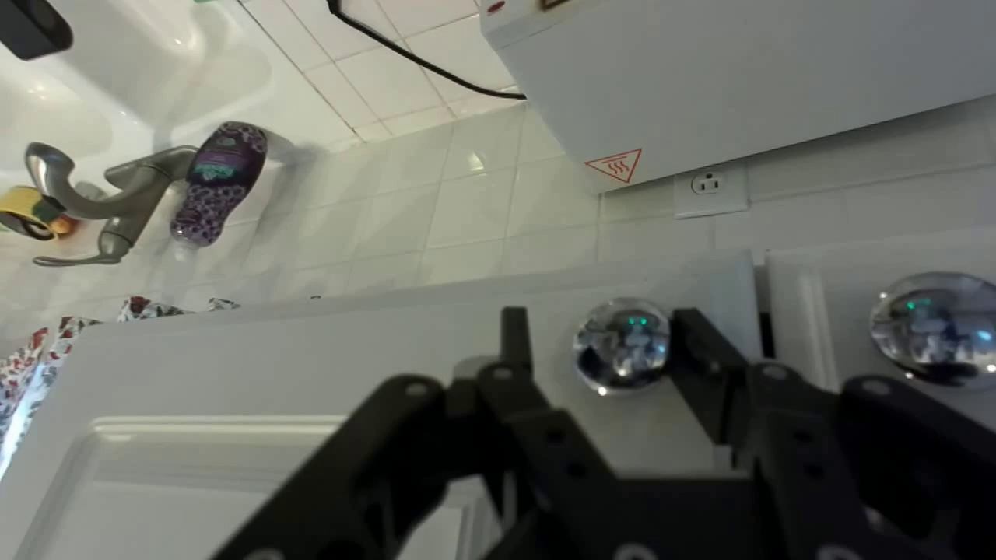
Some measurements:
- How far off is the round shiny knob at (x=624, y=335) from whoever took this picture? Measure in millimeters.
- About 175 mm.
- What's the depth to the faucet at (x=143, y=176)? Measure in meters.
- About 1.019 m.
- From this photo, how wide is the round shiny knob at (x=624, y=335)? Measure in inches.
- About 1.1 in.
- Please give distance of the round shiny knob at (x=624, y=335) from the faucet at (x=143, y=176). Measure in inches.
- About 43.3 in.
